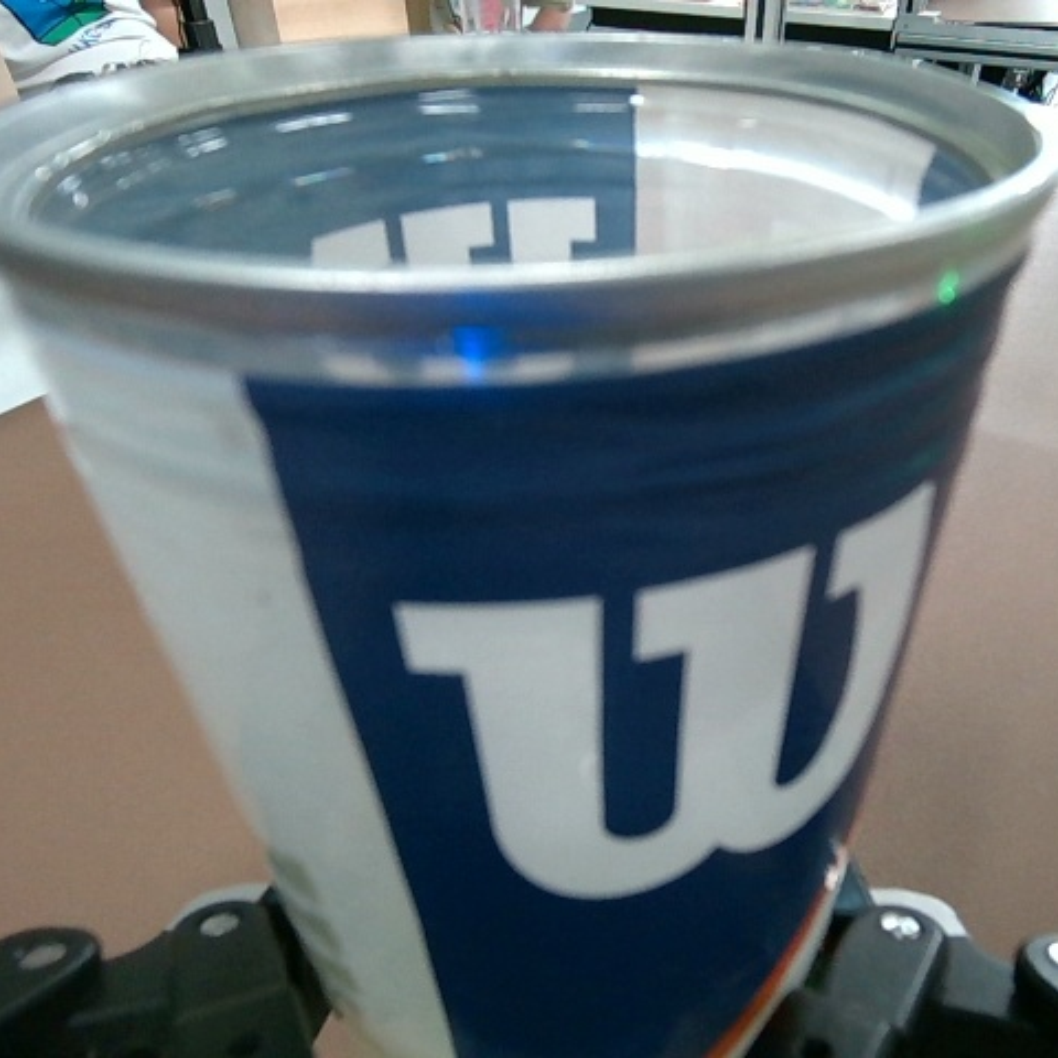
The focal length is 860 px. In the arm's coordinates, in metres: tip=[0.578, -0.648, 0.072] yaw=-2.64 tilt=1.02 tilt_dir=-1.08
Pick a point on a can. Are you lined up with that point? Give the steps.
Can: pixel (514, 384)
Where the gripper would land if lowered straight down: (594, 1026)
Gap right in the image ≈ 0.002 m
Gap up in the image ≈ -0.046 m (measured in the arm's xy plane; from this camera angle, the point appears above the landing spot)
Image right, in the arm's axes = (cos(yaw), sin(yaw)) = (cos(-2.64), sin(-2.64)) = (-0.877, -0.481)
Image up, in the arm's axes = (-sin(yaw), cos(yaw)) = (0.481, -0.877)
Move = gap right × image right + gap up × image up = 0.002 × (-0.877, -0.481) + (-0.046) × (0.481, -0.877) = (-0.024, 0.039) m
Target = tip + move = (0.578, -0.648) + (-0.024, 0.039) = (0.554, -0.609) m
Length of the move = √((-0.024)² + 0.039²) = 0.046 m
Lined up (within 0.02 m)? 0.046 ≥ 0.02, so no
